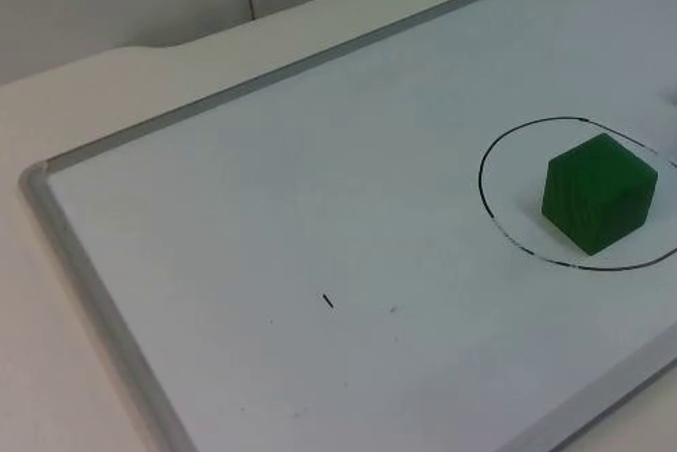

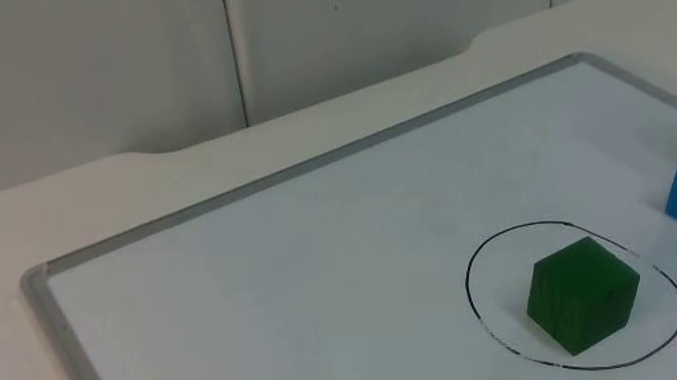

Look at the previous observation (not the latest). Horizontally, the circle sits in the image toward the right.
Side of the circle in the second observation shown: right.
